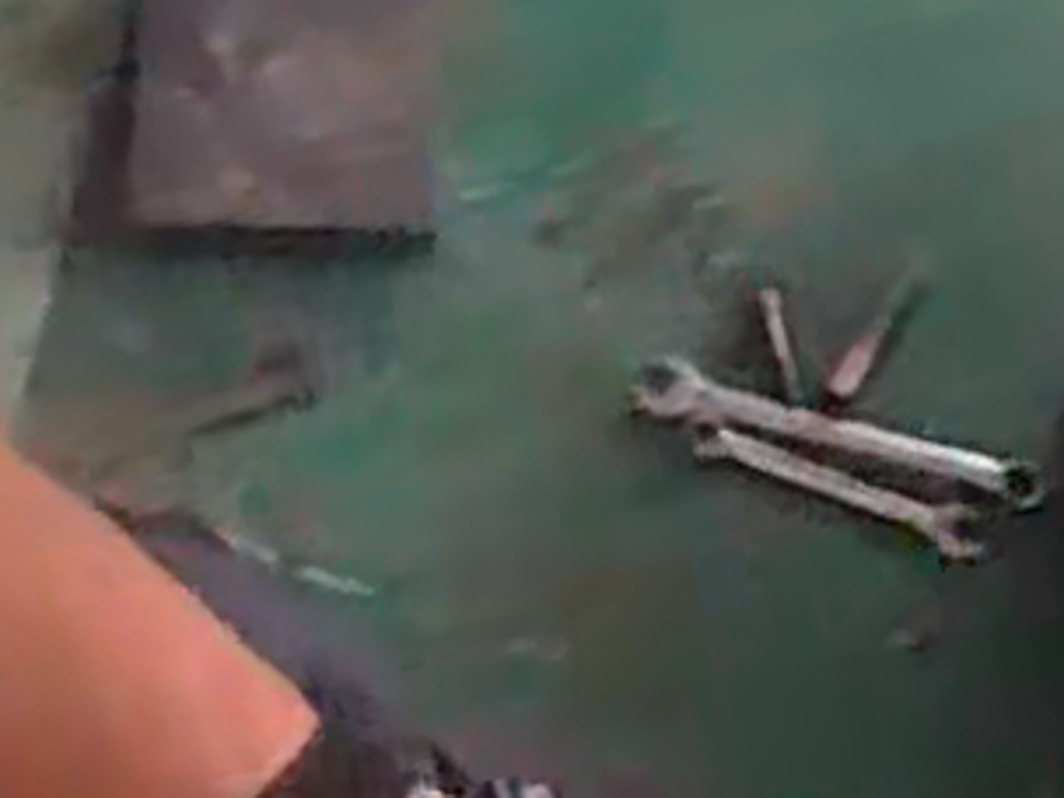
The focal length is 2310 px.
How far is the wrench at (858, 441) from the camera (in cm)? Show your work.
Edges: (636, 380), (1034, 479)
Real span across the view ≈ 20.7 cm
Span in pixels = sqrt((1034 - 636)^2 + (479 - 380)^2) = 410 px
Depth = focal length * real span / span in pixels = 2310 * 20.7 / 410 = 116.6 cm
